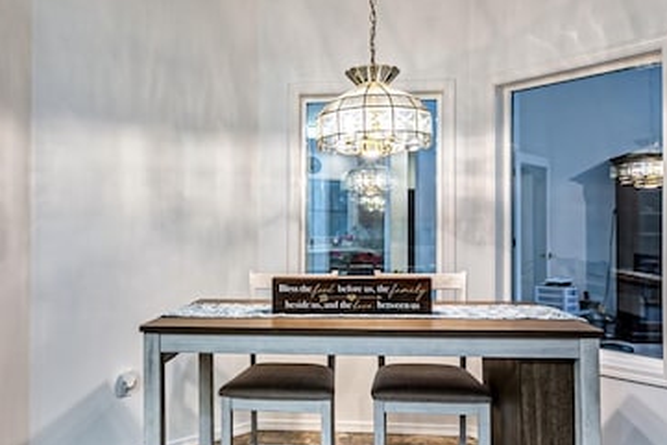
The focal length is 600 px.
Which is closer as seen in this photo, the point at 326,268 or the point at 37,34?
the point at 37,34

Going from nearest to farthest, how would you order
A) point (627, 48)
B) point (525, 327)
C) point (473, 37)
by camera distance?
point (525, 327) → point (627, 48) → point (473, 37)

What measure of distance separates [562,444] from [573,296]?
150 centimetres

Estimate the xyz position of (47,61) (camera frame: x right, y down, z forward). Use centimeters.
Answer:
(-144, -81, 293)

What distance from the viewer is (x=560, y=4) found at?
3370 mm

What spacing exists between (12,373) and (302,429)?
5.65ft

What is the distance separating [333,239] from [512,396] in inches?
70.8

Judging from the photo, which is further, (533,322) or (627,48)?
(627,48)

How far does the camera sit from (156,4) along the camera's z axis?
10.9ft

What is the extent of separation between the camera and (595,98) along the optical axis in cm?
331

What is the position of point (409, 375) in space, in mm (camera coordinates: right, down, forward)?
(303, 629, 2485)

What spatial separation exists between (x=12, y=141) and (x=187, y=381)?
160 cm

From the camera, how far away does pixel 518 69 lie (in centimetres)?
352

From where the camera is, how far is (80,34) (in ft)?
9.98

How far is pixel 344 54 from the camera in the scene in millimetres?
3761

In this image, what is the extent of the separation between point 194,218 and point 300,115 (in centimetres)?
93

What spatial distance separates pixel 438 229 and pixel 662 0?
1.58 m

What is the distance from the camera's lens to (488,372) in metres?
2.64

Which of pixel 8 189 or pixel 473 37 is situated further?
pixel 473 37

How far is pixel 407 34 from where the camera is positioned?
12.3 ft

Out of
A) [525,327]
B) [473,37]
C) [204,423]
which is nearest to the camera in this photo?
[525,327]

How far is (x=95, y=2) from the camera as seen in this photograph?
3097mm

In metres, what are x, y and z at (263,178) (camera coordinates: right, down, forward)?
(-0.45, -0.27, 3.74)
